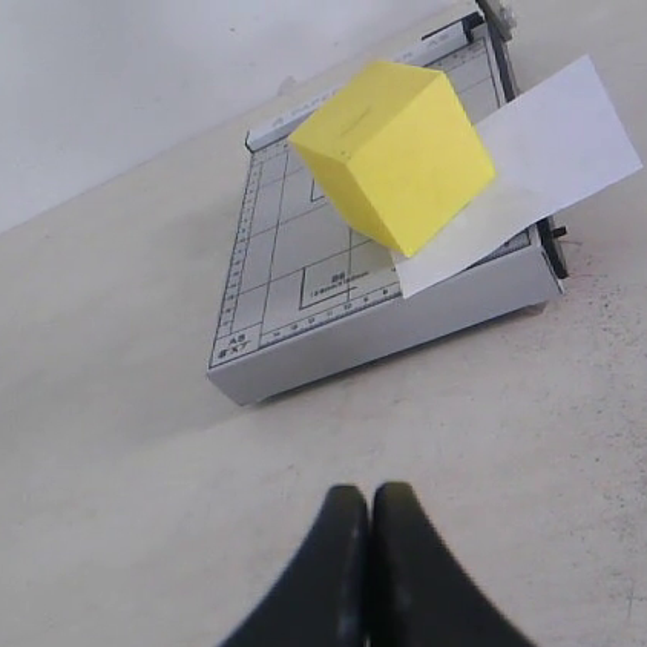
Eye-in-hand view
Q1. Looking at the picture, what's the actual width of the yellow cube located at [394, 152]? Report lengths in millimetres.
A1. 80

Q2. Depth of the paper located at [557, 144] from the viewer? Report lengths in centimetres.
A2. 35.2

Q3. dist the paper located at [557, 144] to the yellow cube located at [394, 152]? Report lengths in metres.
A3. 0.079

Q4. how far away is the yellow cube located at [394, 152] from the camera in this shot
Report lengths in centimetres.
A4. 33.2

